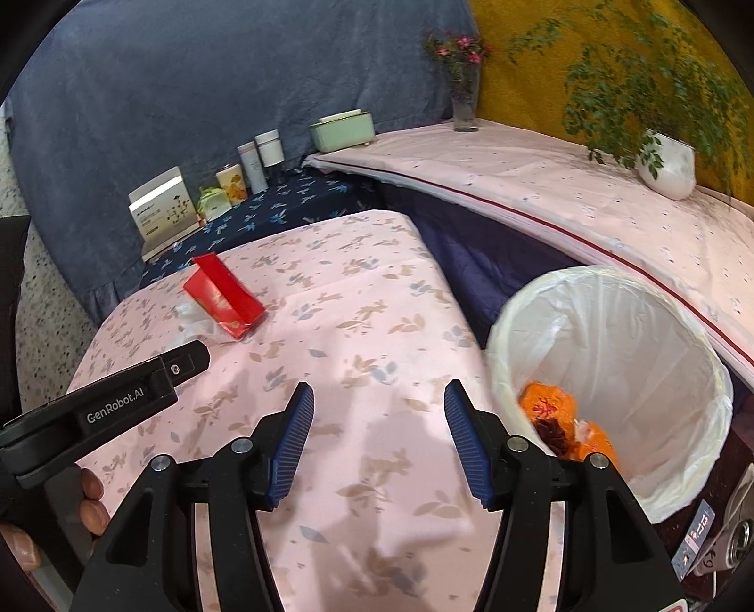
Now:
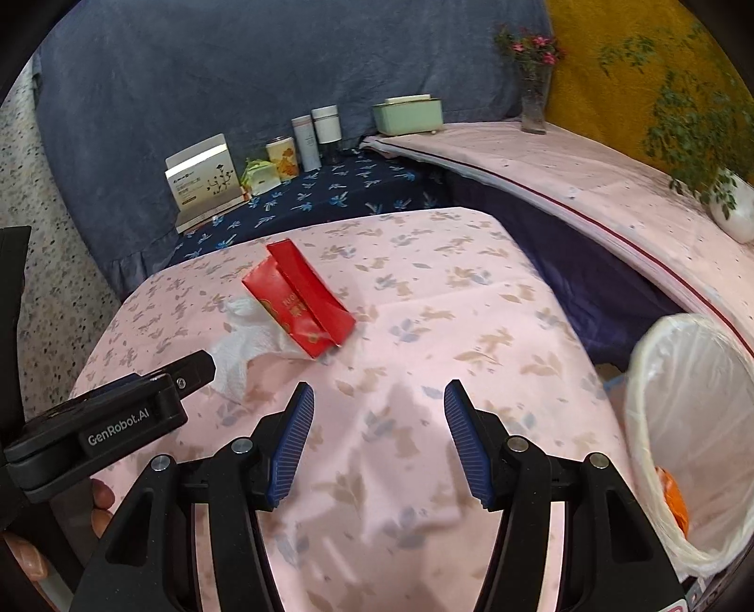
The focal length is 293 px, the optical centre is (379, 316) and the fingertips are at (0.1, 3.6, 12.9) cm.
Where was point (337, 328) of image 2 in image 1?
[250, 315]
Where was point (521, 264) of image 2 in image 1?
[411, 249]
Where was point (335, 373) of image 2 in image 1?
[250, 348]
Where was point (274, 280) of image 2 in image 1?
[204, 284]
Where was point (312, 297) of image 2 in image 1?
[229, 293]
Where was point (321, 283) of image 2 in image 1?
[237, 282]
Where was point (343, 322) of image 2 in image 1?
[255, 310]
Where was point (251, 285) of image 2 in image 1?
[190, 290]
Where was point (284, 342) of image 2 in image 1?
[217, 330]
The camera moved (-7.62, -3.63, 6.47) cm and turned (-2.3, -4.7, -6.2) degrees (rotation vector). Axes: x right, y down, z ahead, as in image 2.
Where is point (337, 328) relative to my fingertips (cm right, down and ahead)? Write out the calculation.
Same point in image 1: (250, 315)
Lens distortion: too large to triangulate
Estimated depth ~ 23.4 cm
Right of the camera = (x - centre x) * depth / focal length = (337 - 379) * 23.4 / 293 = -3.4 cm
Down from the camera = (y - centre y) * depth / focal length = (328 - 316) * 23.4 / 293 = 1.0 cm
From the fingertips = (right, down, depth) - fingertips = (-3.4, 1.0, 23.4) - (0.1, 3.6, 12.9) = (-3.5, -2.6, 10.5) cm
Between the fingers? no
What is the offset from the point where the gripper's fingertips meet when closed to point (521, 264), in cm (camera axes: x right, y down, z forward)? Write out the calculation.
Same point in image 1: (411, 249)
Lens distortion: too large to triangulate
Estimated depth ~ 28.7 cm
Right of the camera ~ 15.5 cm
Down from the camera ~ -5.7 cm
From the fingertips = (right, down, depth) - fingertips = (15.5, -5.7, 28.7) - (0.1, 3.6, 12.9) = (15.4, -9.3, 15.8) cm
Between the fingers? no
